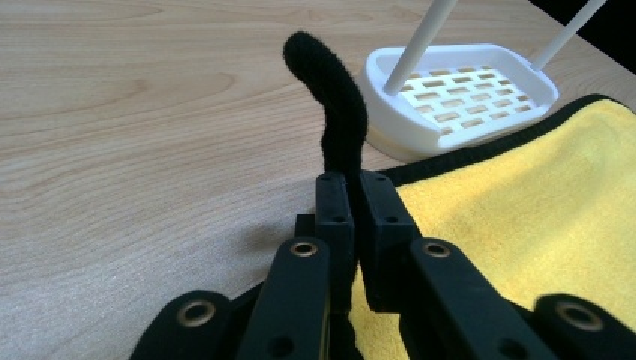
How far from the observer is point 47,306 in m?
0.088

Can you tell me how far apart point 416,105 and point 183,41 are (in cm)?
13.2

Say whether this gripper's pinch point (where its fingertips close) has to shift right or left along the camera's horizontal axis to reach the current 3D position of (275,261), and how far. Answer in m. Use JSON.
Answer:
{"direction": "left", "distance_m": 0.018}

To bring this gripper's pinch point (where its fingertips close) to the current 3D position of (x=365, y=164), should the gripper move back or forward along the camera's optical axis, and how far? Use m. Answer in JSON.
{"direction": "forward", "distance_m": 0.047}

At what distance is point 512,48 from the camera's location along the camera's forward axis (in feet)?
1.084

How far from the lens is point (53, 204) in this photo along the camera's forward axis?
10.4cm

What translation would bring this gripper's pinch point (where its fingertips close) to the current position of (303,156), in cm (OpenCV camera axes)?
(-1.6, -1.8, 3.6)

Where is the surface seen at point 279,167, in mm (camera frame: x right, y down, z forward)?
(-17, -6, 142)

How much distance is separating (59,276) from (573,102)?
0.359 metres

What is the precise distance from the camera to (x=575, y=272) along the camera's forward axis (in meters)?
0.153

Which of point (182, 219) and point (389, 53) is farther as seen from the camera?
point (389, 53)

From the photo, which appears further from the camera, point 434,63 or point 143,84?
point 434,63

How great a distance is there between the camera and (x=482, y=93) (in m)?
0.218

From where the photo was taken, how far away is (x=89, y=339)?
3.39 inches

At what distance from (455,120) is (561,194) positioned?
0.243 ft

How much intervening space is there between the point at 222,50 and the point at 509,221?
0.574 ft

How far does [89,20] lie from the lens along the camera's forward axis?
0.161 metres

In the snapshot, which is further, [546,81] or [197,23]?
[546,81]

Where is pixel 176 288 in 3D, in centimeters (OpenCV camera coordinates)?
(-4.4, 3.3, 10.0)

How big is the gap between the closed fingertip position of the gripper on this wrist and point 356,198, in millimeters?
18

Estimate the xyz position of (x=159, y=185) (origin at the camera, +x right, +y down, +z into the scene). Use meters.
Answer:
(-0.058, 0.002, 0.119)

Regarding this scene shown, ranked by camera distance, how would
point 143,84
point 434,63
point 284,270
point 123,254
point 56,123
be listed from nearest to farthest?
point 284,270 → point 123,254 → point 56,123 → point 143,84 → point 434,63

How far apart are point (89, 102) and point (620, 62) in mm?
611

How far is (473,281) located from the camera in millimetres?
61

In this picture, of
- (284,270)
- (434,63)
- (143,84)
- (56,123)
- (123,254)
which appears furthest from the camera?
(434,63)

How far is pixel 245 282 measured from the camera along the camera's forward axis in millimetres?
108
